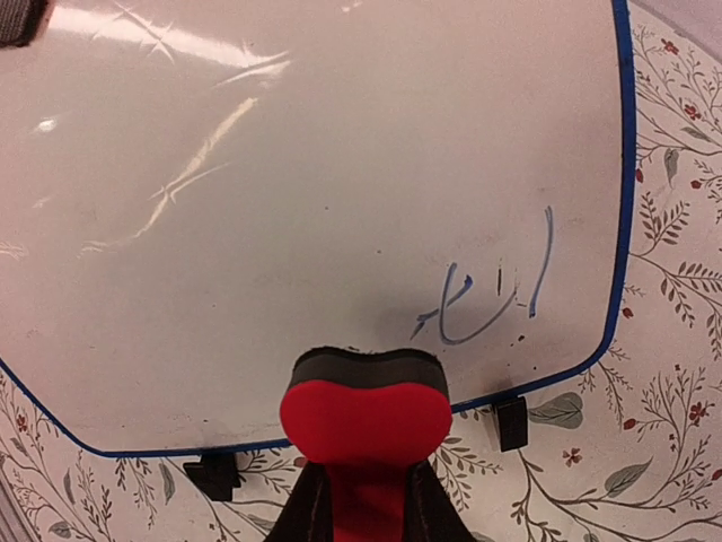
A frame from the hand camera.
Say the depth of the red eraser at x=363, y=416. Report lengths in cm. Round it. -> 8 centimeters
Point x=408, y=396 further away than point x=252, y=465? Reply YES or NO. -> NO
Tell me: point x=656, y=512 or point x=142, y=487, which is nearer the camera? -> point x=656, y=512
